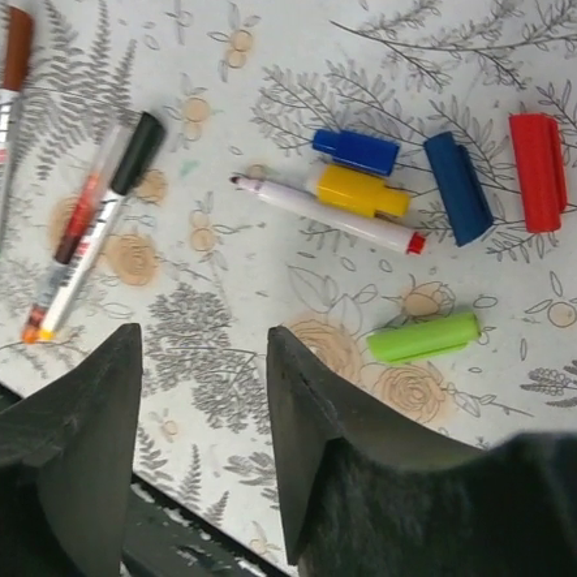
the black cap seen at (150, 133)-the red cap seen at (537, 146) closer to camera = the red cap
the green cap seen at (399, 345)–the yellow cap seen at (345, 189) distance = 6.6 cm
